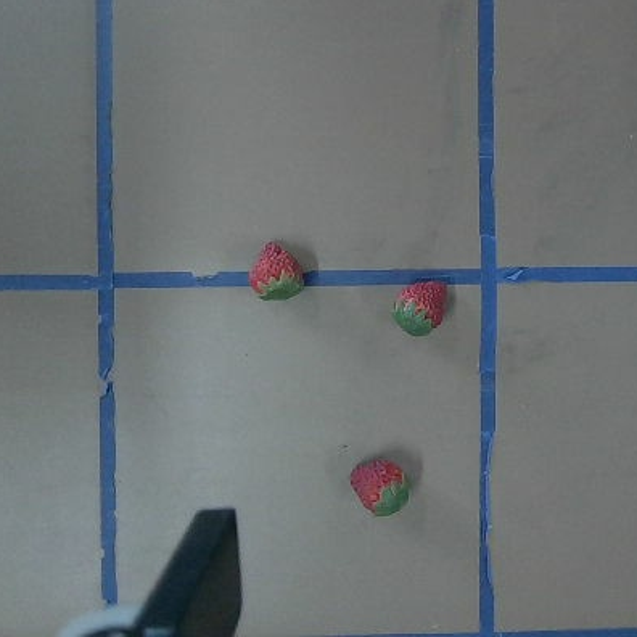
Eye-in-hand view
For alignment with the strawberry at (x=378, y=483), the direction of travel is left.
Depth-wise, along the approach, the strawberry at (x=378, y=483) lies in front of the fingers by 286 millimetres.
